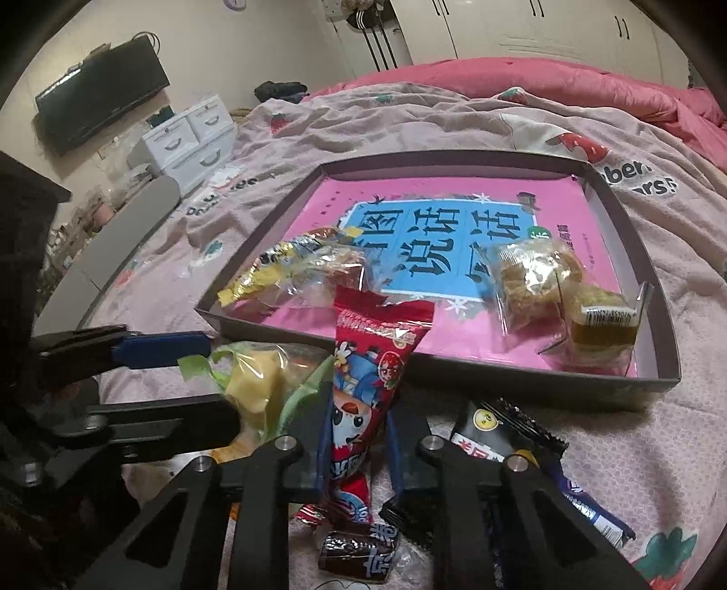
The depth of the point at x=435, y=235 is 19.9 centimeters.
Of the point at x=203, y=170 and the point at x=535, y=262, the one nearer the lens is the point at x=535, y=262.
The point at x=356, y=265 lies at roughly 16.2 centimeters from the camera.
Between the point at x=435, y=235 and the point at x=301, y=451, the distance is 17.6 centimeters.
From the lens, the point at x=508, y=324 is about 13.3 centimeters away.
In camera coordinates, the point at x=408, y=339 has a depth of 9.6 centimeters.
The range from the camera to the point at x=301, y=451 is 7.7 centimeters.
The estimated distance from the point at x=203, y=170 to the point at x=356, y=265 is 147.2 centimeters.
